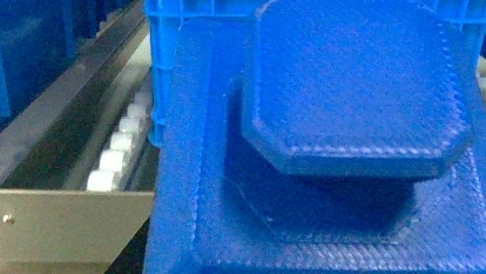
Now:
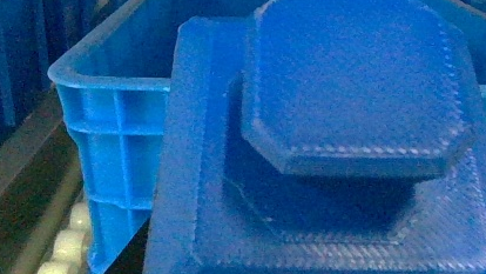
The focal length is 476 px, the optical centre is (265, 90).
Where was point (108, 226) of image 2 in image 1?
[168, 87]
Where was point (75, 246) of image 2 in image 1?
[134, 126]
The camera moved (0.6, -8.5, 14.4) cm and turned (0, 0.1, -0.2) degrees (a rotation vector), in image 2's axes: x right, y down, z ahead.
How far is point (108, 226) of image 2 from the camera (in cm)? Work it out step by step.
Same point in image 1: (168, 87)
Lens distortion: small
Corrected for the turn = (168, 87) rotated by (0, -0.1, 0.2) degrees = (167, 87)
Parallax in y = 87 - 226 = -139 px
Pixels from centre = 87 - 90 = -3 px
Depth = (focal length * move down - pixels from centre * move ahead) / parallax = (476 * (-8.5) - (-3) * 14.4) / (-139) = (-4046 - (-43.2)) / (-139) = -4002.8 / (-139) = 28.8 cm
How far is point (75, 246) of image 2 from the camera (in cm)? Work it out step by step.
Same point in image 1: (134, 126)
Lens distortion: small
Corrected for the turn = (134, 126) rotated by (0, -0.1, 0.2) degrees = (133, 126)
Parallax in y = 126 - 246 = -120 px
Pixels from centre = 126 - 90 = 36 px
Depth = (focal length * move down - pixels from centre * move ahead) / parallax = (476 * (-8.5) - 36 * 14.4) / (-120) = (-4046 - 518.4) / (-120) = -4564.4 / (-120) = 38.0 cm
